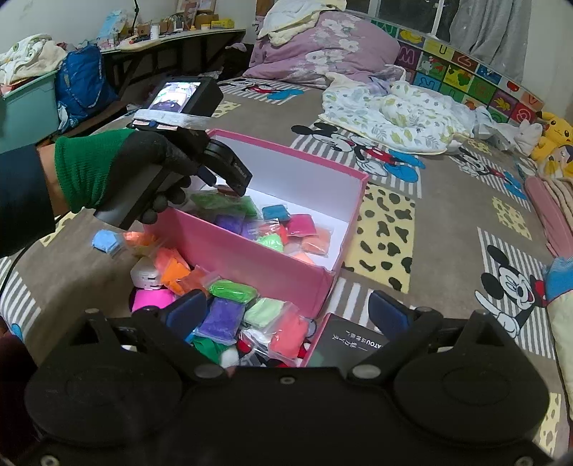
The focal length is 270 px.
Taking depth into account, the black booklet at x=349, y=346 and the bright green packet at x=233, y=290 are 15 cm apart.
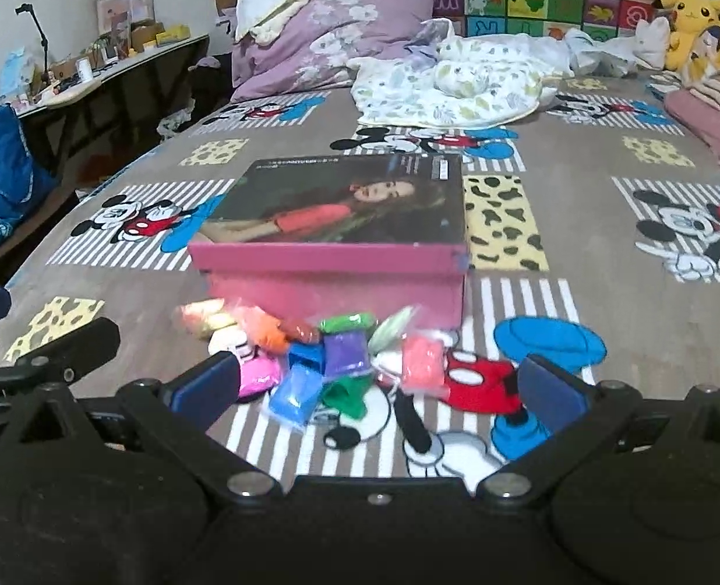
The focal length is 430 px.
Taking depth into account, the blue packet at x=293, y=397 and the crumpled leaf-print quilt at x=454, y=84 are 89 cm apart.
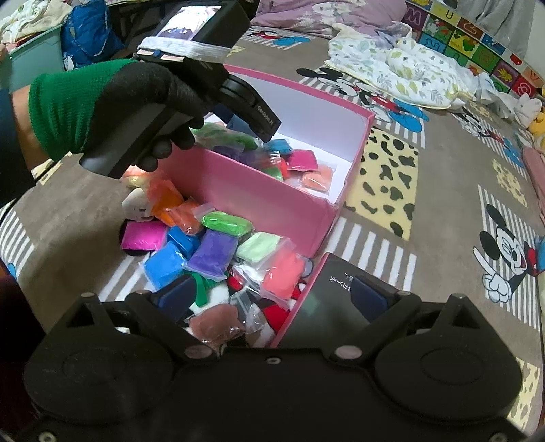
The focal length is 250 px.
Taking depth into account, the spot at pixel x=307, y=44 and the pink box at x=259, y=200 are 88 cm apart.
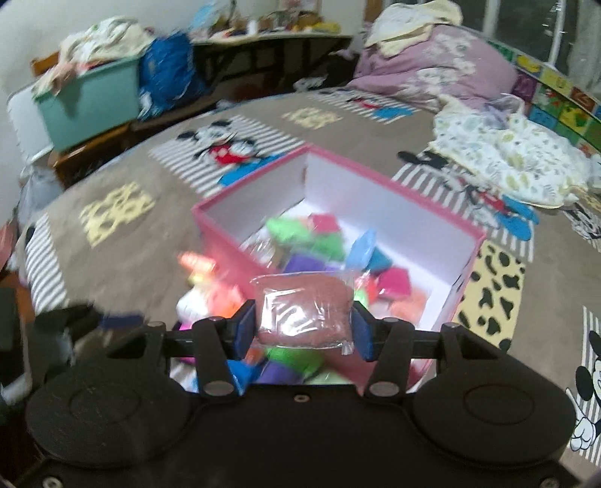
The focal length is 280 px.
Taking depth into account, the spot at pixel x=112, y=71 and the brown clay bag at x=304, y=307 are 124 cm apart.
